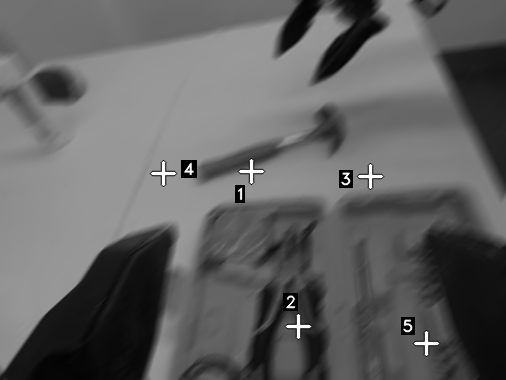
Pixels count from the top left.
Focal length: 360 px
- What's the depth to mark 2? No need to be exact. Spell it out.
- two hundred seventy-one millimetres
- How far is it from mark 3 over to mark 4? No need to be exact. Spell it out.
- two hundred forty-seven millimetres
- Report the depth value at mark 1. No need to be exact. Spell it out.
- four hundred twenty millimetres
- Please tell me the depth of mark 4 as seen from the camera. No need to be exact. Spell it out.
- four hundred fifty-six millimetres
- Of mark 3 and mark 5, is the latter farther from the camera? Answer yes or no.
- no
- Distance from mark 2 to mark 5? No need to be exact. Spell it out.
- ninety millimetres
